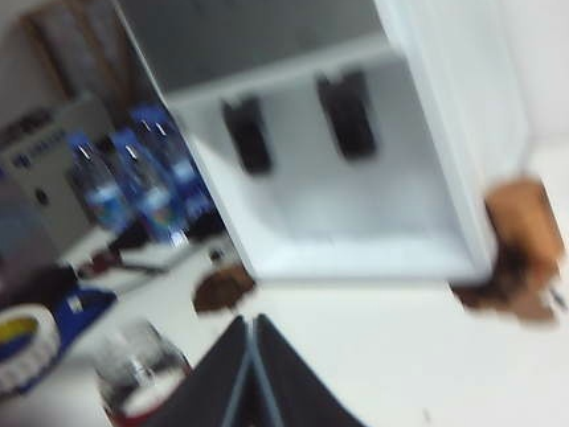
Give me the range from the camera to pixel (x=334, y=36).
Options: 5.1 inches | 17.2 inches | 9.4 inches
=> 17.2 inches
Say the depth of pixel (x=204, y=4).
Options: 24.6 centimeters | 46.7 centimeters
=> 46.7 centimeters
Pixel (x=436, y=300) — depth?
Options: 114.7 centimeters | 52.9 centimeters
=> 52.9 centimeters
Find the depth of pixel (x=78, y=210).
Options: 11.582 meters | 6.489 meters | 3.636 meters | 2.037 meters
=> 2.037 meters
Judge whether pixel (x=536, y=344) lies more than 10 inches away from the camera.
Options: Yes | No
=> Yes
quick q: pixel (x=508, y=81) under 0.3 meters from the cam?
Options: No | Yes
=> No
